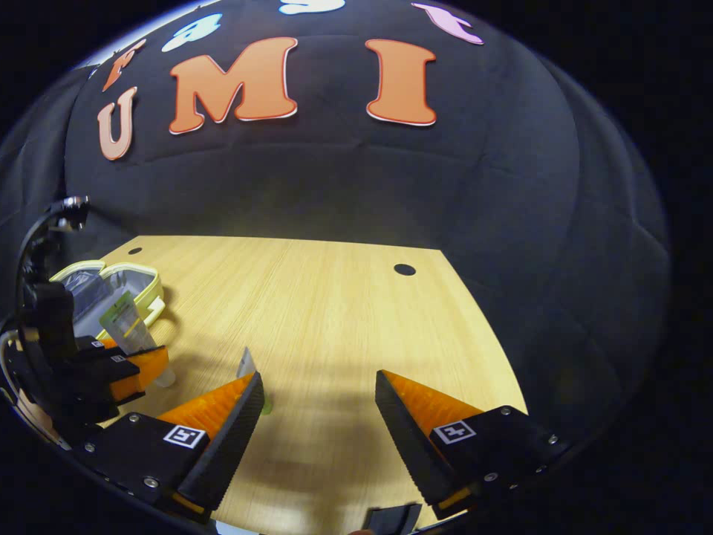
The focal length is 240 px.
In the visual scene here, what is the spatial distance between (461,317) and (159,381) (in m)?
0.51

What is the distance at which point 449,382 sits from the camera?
0.28m

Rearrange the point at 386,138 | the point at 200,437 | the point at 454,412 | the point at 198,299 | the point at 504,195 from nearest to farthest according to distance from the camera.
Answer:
the point at 200,437 → the point at 454,412 → the point at 198,299 → the point at 386,138 → the point at 504,195

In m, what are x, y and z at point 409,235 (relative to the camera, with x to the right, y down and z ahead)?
(0.148, -0.097, 0.639)

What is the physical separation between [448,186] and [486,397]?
516 mm

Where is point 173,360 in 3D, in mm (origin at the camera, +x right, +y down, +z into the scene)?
(-263, 157, 249)

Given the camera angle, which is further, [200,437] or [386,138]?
[386,138]

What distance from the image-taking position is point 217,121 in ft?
1.31

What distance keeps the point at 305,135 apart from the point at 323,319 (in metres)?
0.45

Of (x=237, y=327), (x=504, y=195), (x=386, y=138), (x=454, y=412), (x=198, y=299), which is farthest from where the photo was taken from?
(x=504, y=195)

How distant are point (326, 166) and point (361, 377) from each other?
49.2cm

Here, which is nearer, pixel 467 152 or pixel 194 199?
pixel 467 152

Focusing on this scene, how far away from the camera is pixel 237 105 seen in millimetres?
379

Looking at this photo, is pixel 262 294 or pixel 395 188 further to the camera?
pixel 395 188

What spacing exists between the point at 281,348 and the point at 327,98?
56.4 cm

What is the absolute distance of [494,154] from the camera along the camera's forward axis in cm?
46.9

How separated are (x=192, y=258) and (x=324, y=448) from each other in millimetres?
575

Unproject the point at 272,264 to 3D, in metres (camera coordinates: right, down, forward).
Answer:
(-0.187, -0.007, 0.514)

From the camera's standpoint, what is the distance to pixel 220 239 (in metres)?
0.61

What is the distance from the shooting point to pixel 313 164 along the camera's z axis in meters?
0.51

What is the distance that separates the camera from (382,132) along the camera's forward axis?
1.495ft

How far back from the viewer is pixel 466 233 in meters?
0.62

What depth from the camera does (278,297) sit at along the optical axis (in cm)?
41.8
